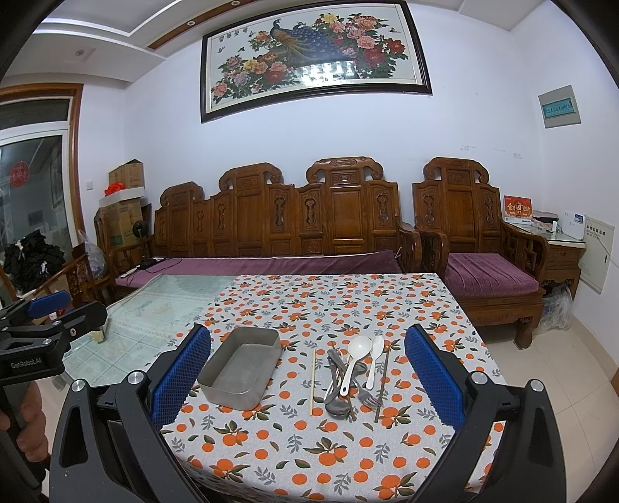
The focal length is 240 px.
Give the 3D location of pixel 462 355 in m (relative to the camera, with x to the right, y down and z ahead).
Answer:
(0.354, 0.215, 0.434)

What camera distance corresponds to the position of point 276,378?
1.496 feet

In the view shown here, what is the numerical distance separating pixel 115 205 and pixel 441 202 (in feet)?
8.644

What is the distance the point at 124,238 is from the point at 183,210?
0.627 metres

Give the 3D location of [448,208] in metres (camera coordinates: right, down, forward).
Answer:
(0.942, -0.354, 1.378)

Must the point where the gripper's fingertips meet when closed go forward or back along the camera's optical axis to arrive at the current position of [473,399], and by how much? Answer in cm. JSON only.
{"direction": "back", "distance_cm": 7.5}

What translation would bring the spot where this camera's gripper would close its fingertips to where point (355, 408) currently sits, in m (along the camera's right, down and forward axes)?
(0.084, 0.227, 0.232)

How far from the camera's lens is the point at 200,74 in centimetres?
146.5

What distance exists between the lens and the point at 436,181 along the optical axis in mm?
1373

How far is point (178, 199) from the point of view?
183.8 centimetres

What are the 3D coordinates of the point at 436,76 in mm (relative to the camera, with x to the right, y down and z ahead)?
(932, -1345, 1148)

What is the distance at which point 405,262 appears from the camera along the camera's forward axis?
118.5 centimetres

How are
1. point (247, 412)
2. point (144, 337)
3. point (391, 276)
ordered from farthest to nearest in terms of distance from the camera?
point (391, 276) > point (144, 337) > point (247, 412)

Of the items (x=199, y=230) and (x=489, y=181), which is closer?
(x=489, y=181)

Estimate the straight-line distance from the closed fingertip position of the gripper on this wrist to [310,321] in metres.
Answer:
0.545

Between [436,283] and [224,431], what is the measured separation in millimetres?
806

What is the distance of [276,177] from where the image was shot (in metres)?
1.630

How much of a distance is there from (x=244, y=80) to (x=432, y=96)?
1426mm

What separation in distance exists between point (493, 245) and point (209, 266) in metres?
1.997

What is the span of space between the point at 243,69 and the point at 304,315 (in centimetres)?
191.1

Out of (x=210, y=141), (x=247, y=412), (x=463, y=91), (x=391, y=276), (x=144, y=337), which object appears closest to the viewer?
(x=247, y=412)

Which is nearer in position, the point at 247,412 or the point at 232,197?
the point at 247,412

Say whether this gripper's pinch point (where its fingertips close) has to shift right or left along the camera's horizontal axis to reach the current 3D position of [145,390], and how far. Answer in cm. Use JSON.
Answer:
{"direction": "left", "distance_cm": 5.7}

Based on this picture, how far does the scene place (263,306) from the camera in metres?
0.763

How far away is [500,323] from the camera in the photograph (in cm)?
88.5

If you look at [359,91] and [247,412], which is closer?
[247,412]

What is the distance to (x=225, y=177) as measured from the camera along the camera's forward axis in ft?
5.594
